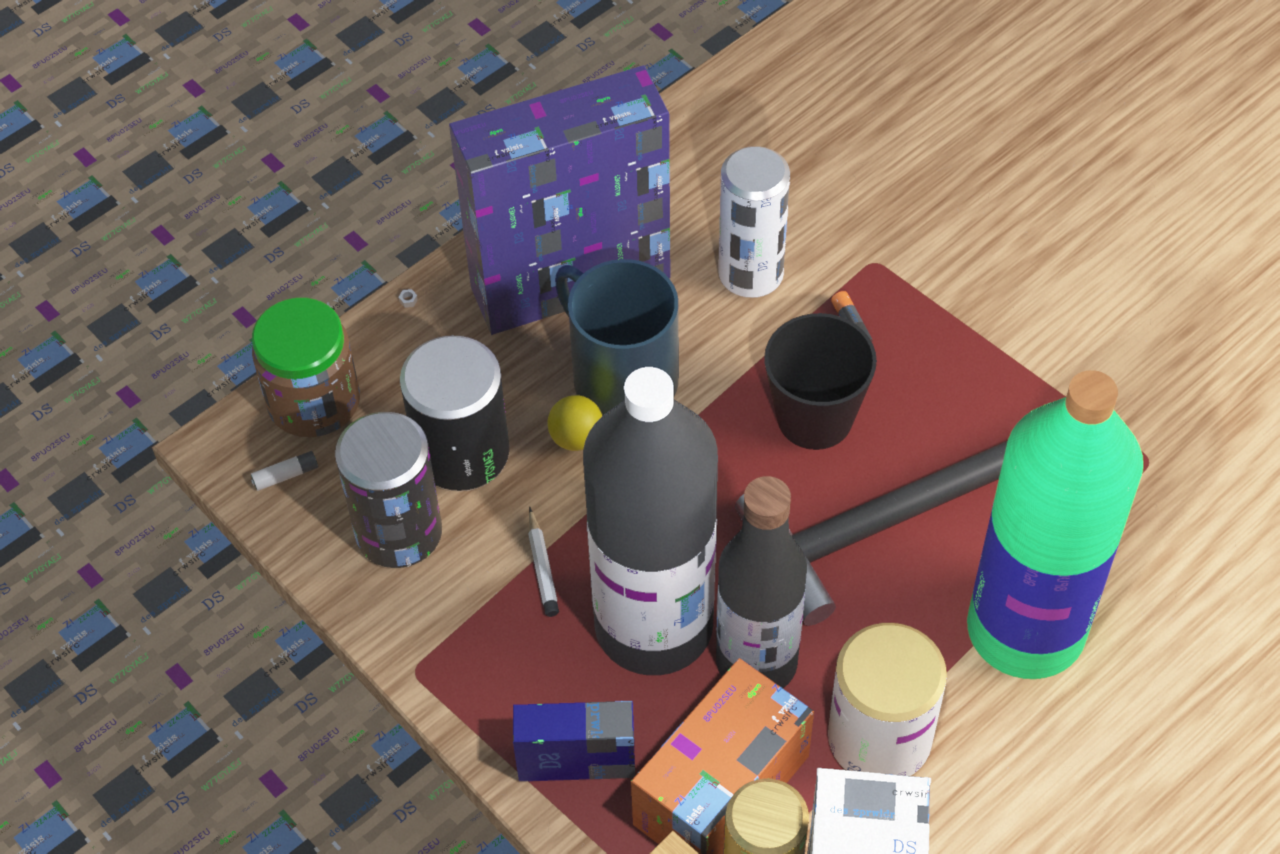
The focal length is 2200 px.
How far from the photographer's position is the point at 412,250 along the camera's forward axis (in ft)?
9.270

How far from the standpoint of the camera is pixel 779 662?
1.552 metres

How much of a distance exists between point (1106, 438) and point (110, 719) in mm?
1446

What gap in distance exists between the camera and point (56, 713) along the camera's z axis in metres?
2.477

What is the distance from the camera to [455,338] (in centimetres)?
163.3

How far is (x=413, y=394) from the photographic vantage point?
160.6 cm

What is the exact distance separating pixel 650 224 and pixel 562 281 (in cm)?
8.3

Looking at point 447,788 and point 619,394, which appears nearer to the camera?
point 619,394

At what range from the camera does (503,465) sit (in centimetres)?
169.2

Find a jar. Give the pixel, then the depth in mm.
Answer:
[305, 367], 1640 mm

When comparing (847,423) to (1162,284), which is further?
(1162,284)

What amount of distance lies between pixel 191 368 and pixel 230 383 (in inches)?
2.20

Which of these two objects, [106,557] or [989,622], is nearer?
[989,622]

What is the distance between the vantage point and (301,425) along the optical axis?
1.698 meters

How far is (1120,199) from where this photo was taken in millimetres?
1834

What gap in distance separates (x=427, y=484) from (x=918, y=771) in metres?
0.406

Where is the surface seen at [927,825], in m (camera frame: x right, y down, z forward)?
(0.171, 0.237, 1.310)

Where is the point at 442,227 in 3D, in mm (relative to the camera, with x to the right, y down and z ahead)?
(-256, -258, 2845)
